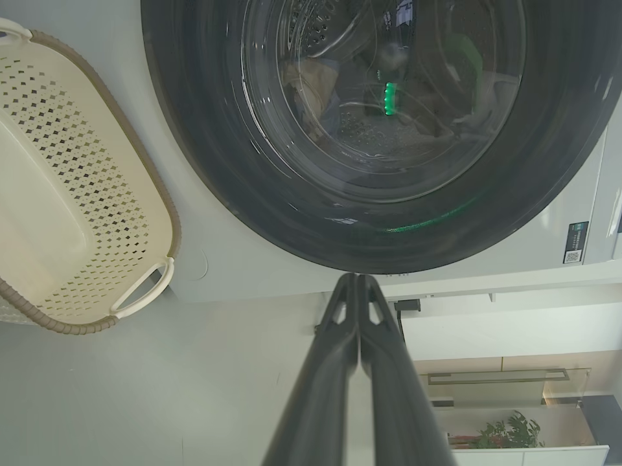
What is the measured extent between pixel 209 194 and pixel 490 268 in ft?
1.343

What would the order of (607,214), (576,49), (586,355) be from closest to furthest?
(576,49) < (607,214) < (586,355)

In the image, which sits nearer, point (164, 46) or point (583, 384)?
point (164, 46)

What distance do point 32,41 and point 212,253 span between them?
0.310 m

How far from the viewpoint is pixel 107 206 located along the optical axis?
0.427 meters

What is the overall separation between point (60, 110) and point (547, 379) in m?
4.604

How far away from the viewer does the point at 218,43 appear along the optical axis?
0.337 metres

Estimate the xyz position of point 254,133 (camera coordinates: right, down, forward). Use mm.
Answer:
(-64, -115, 386)

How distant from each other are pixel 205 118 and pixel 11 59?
20.9 centimetres

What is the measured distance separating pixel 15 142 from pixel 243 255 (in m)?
0.288

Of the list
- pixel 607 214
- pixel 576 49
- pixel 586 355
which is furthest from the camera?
pixel 586 355

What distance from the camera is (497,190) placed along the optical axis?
1.109 ft

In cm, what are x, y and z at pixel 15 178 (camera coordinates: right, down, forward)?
(-32.8, -6.0, 38.5)

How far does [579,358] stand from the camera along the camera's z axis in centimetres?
303.1

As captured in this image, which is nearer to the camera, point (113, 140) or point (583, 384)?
point (113, 140)

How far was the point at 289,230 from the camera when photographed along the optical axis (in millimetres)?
403

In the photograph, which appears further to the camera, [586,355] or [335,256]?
[586,355]

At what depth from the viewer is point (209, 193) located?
17.72 inches

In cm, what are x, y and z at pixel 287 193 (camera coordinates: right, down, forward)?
(-2.6, -4.7, 39.0)

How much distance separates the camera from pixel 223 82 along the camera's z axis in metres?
0.357

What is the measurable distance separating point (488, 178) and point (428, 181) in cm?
6.6

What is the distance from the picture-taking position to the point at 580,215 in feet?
1.260

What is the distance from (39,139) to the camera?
0.400 m
